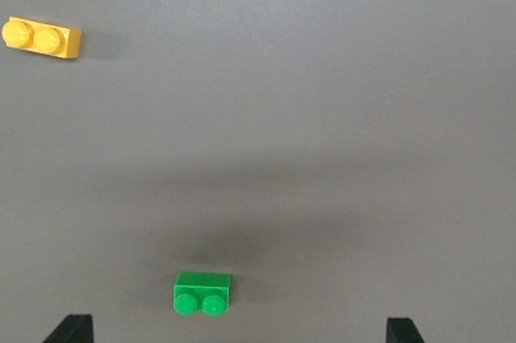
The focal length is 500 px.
For a person facing the camera, which one is on their right, the green two-stud brick at pixel (197, 291) or the yellow block at pixel (44, 38)? Answer: the yellow block
Split the photo with one vertical cut so the green two-stud brick at pixel (197, 291) and the yellow block at pixel (44, 38) land in different parts: is the yellow block at pixel (44, 38) in the left or right part? Answer: left
Viewed upside down, would the yellow block at pixel (44, 38) look lower in the photo than the green two-stud brick at pixel (197, 291)? Answer: yes
If you read the image row by row starting at the bottom edge, which of the green two-stud brick at pixel (197, 291) or the yellow block at pixel (44, 38) comes up first? Answer: the green two-stud brick
